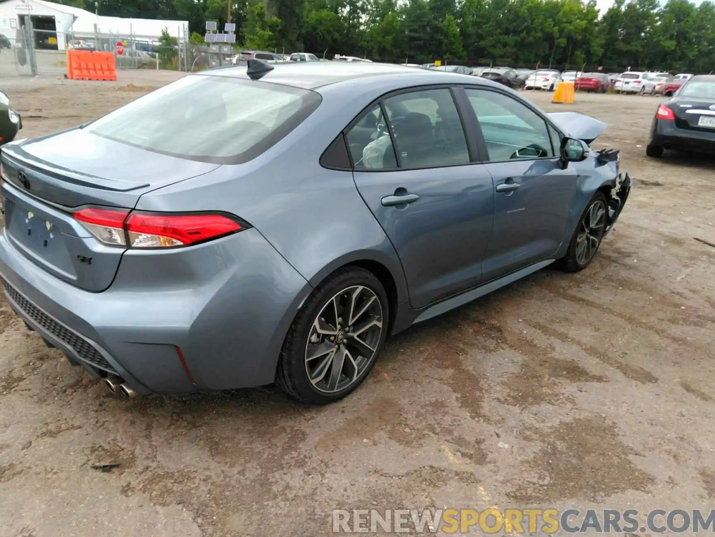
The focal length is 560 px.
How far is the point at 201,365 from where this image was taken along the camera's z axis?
2.30 meters

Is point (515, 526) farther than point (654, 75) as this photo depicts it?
No

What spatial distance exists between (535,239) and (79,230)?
2.96 meters

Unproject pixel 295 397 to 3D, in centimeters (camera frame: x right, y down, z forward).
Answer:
(-31, 63, 273)

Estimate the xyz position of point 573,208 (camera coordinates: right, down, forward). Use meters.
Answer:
(1.65, -0.46, 4.30)

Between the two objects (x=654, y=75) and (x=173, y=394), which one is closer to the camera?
(x=173, y=394)

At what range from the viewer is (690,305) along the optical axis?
4405 mm

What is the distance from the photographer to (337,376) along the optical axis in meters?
2.82

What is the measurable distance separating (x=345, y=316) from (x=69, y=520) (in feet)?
4.68

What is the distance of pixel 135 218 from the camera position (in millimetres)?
2134

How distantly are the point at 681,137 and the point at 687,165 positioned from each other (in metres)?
0.83

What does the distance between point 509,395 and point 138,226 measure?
2.12 meters

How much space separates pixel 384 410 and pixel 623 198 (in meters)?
3.53

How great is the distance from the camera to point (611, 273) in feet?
16.2

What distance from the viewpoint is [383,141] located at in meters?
2.93

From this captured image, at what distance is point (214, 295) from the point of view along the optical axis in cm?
222

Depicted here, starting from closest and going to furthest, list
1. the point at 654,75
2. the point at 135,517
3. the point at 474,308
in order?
the point at 135,517
the point at 474,308
the point at 654,75

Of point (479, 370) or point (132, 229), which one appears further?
point (479, 370)

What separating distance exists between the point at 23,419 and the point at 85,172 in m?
1.23

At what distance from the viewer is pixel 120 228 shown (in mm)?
2154

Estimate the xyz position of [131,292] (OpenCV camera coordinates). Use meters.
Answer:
(-0.90, 0.10, 2.21)

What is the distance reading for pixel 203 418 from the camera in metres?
2.72

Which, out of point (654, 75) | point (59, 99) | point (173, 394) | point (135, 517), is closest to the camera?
point (135, 517)
